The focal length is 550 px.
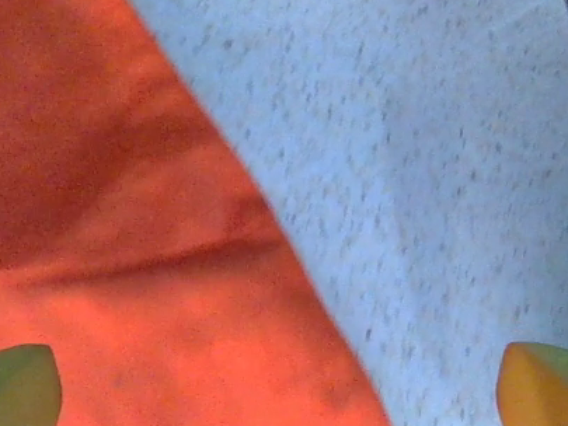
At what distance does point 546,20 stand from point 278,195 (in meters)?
0.233

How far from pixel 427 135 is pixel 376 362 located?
0.371ft

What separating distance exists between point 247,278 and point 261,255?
0.42 inches

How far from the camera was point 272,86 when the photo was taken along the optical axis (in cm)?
23.8

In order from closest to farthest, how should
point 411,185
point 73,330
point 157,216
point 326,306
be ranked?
point 73,330
point 157,216
point 326,306
point 411,185

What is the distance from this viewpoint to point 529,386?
0.087 metres

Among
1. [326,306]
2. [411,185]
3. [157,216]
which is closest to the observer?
[157,216]

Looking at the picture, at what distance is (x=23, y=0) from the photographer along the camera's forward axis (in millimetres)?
194

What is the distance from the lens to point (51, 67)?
0.637 feet

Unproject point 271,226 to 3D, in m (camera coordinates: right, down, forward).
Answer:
(-0.005, 0.005, 0.222)

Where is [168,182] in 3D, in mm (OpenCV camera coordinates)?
(-44, -11, 207)

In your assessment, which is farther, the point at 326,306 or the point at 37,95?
the point at 326,306

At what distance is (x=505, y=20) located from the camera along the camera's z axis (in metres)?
0.323

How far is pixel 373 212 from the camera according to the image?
249 millimetres

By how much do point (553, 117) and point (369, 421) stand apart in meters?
0.211

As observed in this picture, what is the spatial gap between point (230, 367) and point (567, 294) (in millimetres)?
192

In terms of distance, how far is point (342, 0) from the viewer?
267mm

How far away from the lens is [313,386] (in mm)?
217

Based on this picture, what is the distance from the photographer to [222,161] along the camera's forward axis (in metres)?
0.218

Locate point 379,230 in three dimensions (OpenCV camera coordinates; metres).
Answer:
(0.042, 0.008, 0.248)

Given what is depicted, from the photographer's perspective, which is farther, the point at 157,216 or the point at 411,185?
the point at 411,185

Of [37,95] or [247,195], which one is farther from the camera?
[247,195]

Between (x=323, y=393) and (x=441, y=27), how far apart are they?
7.90 inches
